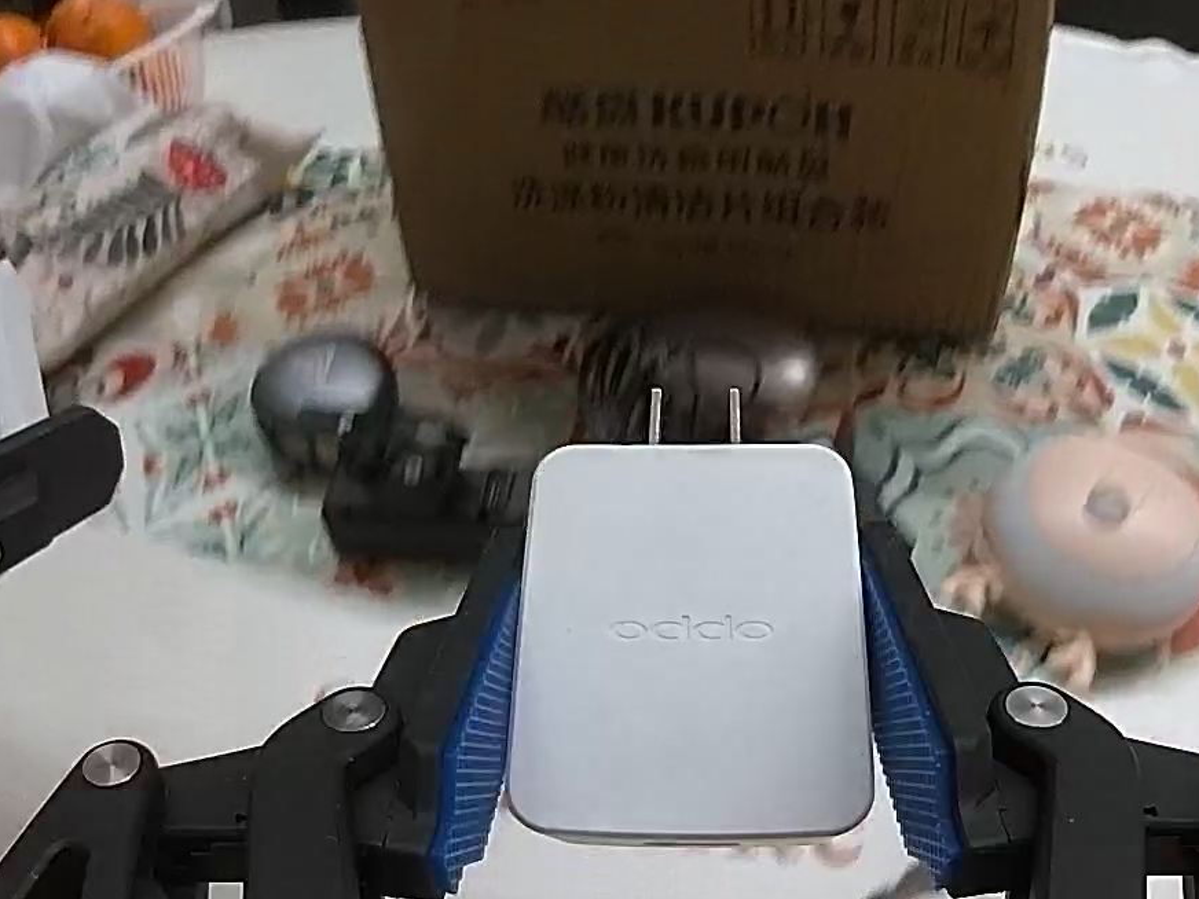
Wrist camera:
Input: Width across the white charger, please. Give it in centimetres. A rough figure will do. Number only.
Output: 4
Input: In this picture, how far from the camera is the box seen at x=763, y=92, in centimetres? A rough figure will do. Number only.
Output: 25
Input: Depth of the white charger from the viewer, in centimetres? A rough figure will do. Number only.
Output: 9
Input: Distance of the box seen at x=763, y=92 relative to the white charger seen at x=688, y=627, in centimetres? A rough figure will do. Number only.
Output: 19
